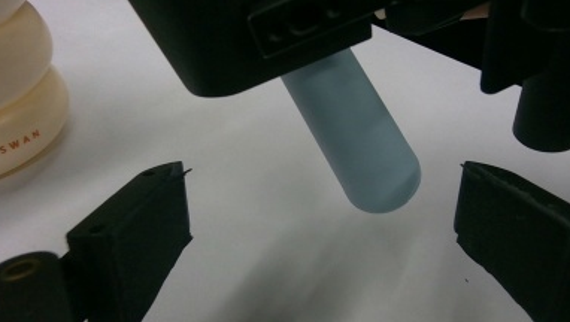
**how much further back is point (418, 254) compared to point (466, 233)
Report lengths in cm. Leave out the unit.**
7.0

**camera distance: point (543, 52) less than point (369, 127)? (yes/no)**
yes

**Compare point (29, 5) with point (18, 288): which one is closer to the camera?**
point (18, 288)

